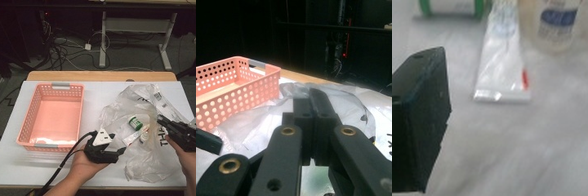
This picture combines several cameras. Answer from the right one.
Query: Need depth of the white tube @ (x=502, y=54) from the camera. Tell me briefly.
Result: Maybe 203 mm.
Query: From the camera, how far is the point at (x=408, y=24)? Tell me briefly.
Result: I'd say 226 mm.
Query: How far does the point at (x=550, y=14) lie from the point of view of this shot? Tell me briefly.
Result: About 191 mm.
Query: From the point at (x=549, y=28), how far is the white tube @ (x=502, y=54)? Tell me briefly.
Result: About 35 mm apart.
Query: depth from camera for the point at (x=497, y=37)
Tell me briefly.
Result: Depth: 209 mm.
